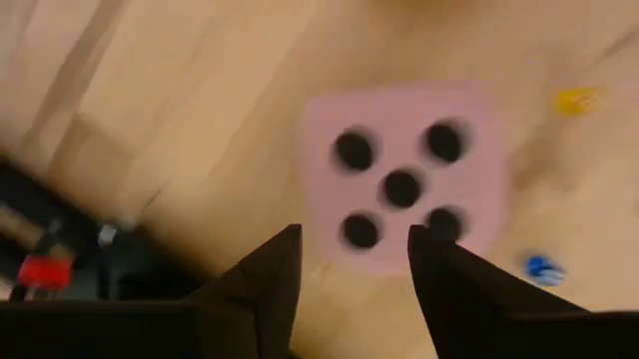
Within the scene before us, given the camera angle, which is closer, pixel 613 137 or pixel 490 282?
pixel 490 282

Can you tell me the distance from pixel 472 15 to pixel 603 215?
0.150 meters

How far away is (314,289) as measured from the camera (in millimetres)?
224

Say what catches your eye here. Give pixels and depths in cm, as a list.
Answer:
- pink die (401, 174): 20.1 cm

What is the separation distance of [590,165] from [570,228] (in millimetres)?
42

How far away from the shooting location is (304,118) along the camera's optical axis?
19.6 centimetres

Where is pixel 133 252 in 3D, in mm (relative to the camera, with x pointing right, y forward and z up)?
(-122, 206, -45)

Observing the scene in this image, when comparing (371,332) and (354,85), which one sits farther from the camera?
(371,332)

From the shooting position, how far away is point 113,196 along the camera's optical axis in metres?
0.214

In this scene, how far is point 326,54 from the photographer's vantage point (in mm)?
186

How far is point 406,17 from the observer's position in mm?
179

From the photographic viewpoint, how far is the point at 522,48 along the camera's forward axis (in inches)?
7.08

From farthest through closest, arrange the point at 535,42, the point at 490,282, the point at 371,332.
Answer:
the point at 371,332
the point at 535,42
the point at 490,282

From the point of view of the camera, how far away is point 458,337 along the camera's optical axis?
73 mm

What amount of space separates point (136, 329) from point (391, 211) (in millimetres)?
183

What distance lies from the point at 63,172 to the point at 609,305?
0.377 metres

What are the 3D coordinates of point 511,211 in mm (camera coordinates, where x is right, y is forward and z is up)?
(120, 204, -19)

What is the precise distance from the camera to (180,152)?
20.4 centimetres
